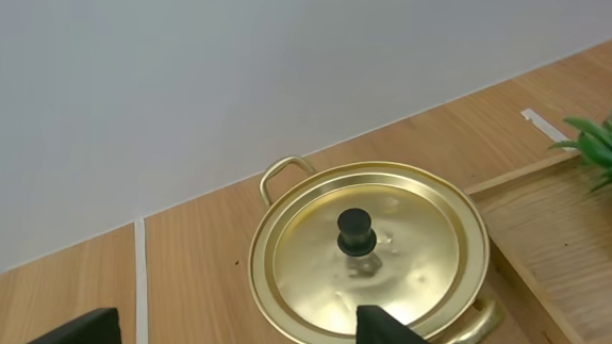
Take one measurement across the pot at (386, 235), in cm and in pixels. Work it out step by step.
True size ≈ 16.6 cm
Edges: (250, 253), (487, 267)
Size in the image = √((487 - 250)² + (267 - 253)²) = 237 px
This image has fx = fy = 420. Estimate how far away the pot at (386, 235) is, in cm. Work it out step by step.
Depth = focal length × true size / size in the image = 420 × 16.6 / 237 = 29.4 cm
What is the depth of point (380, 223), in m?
0.31
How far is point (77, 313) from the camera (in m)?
0.43
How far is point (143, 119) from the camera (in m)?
0.40
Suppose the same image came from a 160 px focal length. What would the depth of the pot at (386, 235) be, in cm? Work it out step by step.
Depth = focal length × true size / size in the image = 160 × 16.6 / 237 = 11.2 cm
